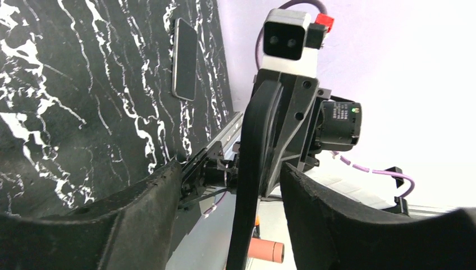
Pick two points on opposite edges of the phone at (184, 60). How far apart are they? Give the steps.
True size ≈ 14.9 cm
Endpoints: (183, 98), (186, 22)
Size in pixels = √((186 − 183)² + (98 − 22)²) = 76 px
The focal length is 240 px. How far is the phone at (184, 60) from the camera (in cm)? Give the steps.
Distance = focal length × true size ÷ size in pixels = 240 × 14.9 ÷ 76 = 47.1 cm
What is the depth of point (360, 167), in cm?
40.9
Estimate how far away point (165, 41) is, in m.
0.42
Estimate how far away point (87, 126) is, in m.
0.29
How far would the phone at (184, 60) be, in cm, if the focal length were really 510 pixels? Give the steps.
Distance = focal length × true size ÷ size in pixels = 510 × 14.9 ÷ 76 = 100.0 cm
